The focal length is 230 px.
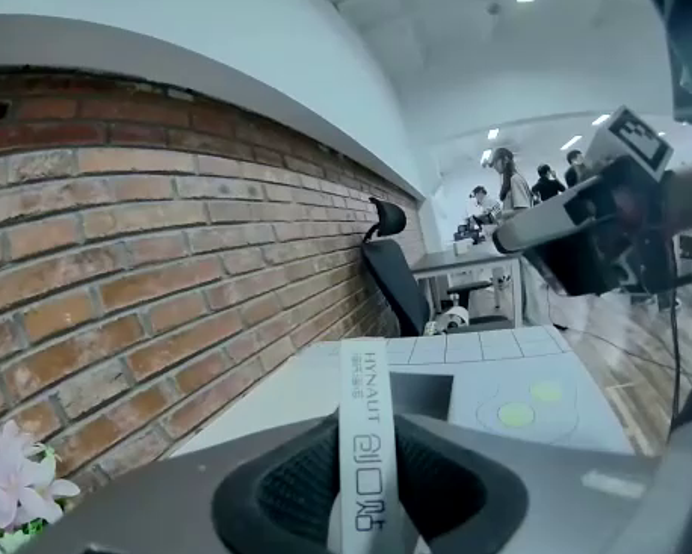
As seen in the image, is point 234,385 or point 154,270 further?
point 234,385

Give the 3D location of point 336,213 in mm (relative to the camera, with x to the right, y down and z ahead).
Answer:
(-42, -264, 940)

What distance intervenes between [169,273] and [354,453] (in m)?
0.437

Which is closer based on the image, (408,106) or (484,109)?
(484,109)

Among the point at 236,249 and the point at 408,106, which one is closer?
the point at 236,249

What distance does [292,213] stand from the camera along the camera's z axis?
2.287ft

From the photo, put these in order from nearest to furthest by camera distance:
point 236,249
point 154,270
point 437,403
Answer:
point 437,403
point 154,270
point 236,249

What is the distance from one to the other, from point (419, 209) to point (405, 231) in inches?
36.57

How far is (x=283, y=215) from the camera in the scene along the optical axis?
2.170 ft

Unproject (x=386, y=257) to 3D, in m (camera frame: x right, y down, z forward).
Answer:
(0.181, -0.091, 1.031)

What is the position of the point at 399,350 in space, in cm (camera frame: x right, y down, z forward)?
(11.6, 16.0, 46.7)

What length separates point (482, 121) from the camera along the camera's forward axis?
7.346ft

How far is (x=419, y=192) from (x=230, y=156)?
6.943 feet

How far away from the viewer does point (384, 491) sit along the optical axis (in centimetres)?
6.9

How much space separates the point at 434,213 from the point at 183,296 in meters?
2.794

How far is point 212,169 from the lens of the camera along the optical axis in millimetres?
472

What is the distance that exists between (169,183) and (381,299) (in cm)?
101.3

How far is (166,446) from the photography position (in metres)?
0.269

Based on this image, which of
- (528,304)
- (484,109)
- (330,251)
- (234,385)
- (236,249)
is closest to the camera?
(234,385)

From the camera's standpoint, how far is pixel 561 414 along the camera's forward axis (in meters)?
0.173

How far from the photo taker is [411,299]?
3.353 ft

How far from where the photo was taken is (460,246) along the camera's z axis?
201.9 cm

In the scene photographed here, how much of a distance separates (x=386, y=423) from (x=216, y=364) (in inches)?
17.03
